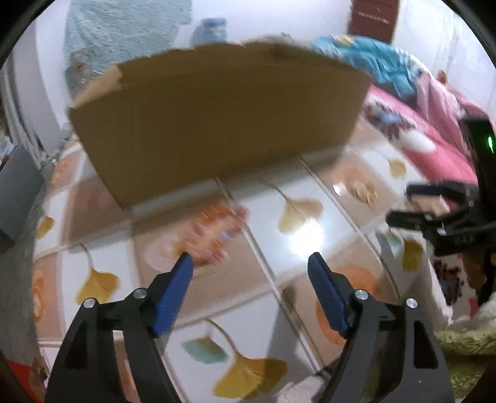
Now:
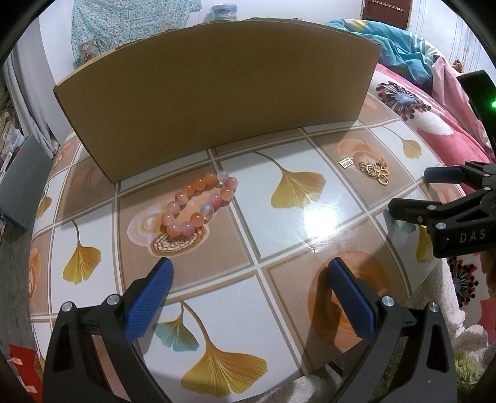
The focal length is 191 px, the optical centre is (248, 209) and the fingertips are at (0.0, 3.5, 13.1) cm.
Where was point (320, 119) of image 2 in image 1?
[315, 145]
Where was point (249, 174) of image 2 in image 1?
[257, 202]
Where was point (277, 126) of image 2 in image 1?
[278, 155]
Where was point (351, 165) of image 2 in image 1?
[344, 190]
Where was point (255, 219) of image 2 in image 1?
[266, 243]
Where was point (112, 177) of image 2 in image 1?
[124, 203]
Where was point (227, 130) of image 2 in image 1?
[235, 161]
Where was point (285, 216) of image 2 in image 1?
[292, 239]
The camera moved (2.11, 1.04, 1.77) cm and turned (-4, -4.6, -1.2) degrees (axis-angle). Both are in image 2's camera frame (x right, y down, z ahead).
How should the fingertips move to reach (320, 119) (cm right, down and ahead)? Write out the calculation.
Same point in image 1: (315, 145)
Lens distortion: too large to triangulate
Depth ~ 18.4 cm
Right of the camera ~ 7.9 cm
Down from the camera ~ -9.9 cm
From the fingertips = (right, down, depth) - fingertips = (7.9, -9.9, 18.4) - (0.0, 3.5, 13.1) = (7.9, -13.4, 5.3) cm
Between the fingers? no
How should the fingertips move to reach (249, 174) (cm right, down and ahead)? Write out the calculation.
Same point in image 1: (257, 202)
Lens distortion: small
With the camera's turn undone = (257, 202) rotated by (4, 4.6, 1.2) degrees = (273, 189)
Shift in x = 273 - 249 = 24 px
Pixels from centre = 273 - 248 = 25 px
Depth = (focal length * move right - pixels from centre * move ahead) / shift = (191 * 2.11 - 25 * 1.77) / 24 = (403.01 - 44.25) / 24 = 358.76 / 24 = 14.9 cm
Right of the camera = (x - centre x) * depth / focal length = (249 - 248) * 14.9 / 191 = 0.1 cm
Down from the camera = (y - centre y) * depth / focal length = (174 - 209) * 14.9 / 191 = -2.7 cm
From the fingertips = (right, down, depth) - fingertips = (0.1, -2.7, 14.9) - (0.0, 3.5, 13.1) = (0.1, -6.2, 1.8) cm
Between the fingers? no
